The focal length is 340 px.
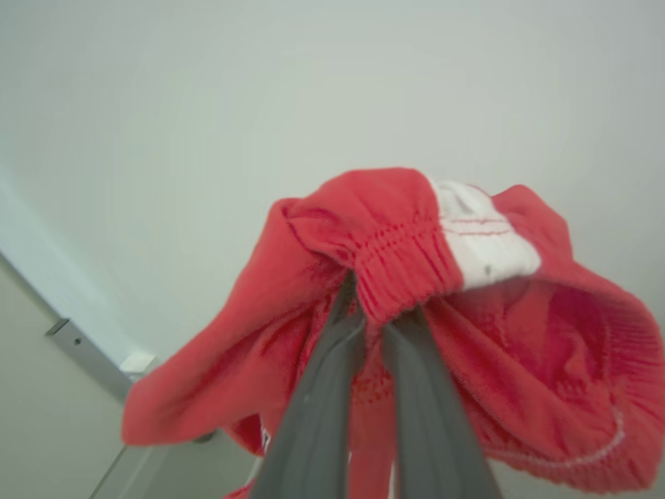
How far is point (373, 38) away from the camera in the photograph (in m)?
0.35

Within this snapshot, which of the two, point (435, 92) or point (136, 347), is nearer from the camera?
point (435, 92)

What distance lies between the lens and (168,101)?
0.47 m

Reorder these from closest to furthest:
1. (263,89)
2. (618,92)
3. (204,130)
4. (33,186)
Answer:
(618,92), (263,89), (204,130), (33,186)

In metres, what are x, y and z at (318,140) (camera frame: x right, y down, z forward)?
(-0.015, -0.134, 0.425)

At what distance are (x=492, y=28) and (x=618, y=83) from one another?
134mm

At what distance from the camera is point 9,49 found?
0.50 meters

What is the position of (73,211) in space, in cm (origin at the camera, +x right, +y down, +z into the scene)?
(-44.6, -6.6, 63.1)

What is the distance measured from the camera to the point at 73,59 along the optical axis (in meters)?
0.48

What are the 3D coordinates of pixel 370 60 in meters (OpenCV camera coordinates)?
(0.042, -0.201, 0.364)

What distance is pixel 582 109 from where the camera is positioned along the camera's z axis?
318mm

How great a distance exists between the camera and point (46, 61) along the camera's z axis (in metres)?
0.49

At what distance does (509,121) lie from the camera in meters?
0.35

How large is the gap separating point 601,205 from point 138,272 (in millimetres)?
738

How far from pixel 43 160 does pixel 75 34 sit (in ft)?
0.76

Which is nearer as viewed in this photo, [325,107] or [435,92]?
[435,92]

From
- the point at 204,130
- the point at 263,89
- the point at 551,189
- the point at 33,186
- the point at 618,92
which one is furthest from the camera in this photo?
the point at 33,186

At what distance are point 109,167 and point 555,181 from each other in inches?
24.51

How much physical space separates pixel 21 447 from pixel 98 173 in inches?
20.22

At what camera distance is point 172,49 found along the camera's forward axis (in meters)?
0.43

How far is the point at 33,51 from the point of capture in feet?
1.62

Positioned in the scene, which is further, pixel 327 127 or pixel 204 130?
pixel 204 130

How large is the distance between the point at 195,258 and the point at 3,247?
35.3 centimetres
